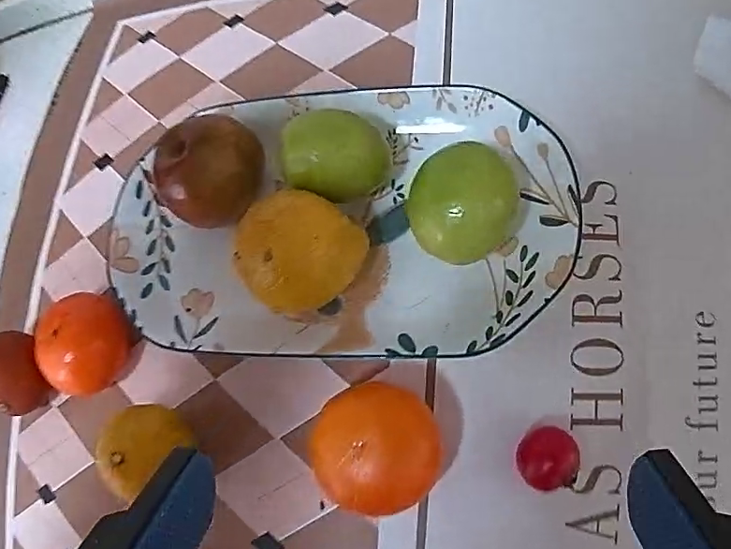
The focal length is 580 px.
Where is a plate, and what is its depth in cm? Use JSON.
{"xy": [410, 305], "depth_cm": 30.6}
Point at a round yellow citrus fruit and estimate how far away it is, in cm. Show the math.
Location: (300, 250)
Edges: (246, 211), (343, 291)
Apparent size = √((343 − 246)² + (291 − 211)²) = 126 px
Real size ≈ 6.2 cm
Distance = focal length × real size / apparent size = 580 × 6.2 / 126 = 28.5 cm
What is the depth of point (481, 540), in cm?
27.8
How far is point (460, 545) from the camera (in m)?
0.28
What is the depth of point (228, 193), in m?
0.30
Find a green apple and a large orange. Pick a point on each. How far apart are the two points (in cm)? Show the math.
Green apple: pixel (461, 196), depth ≈ 26.9 cm
Large orange: pixel (373, 445), depth ≈ 25.0 cm
Gap across the image ≈ 11.9 cm
Depth gap = 26.9 − 25.0 = 1.9 cm
Distance = √(gap across the image² + depth gap²) = √(11.9² + 1.9²) = 12.1 cm
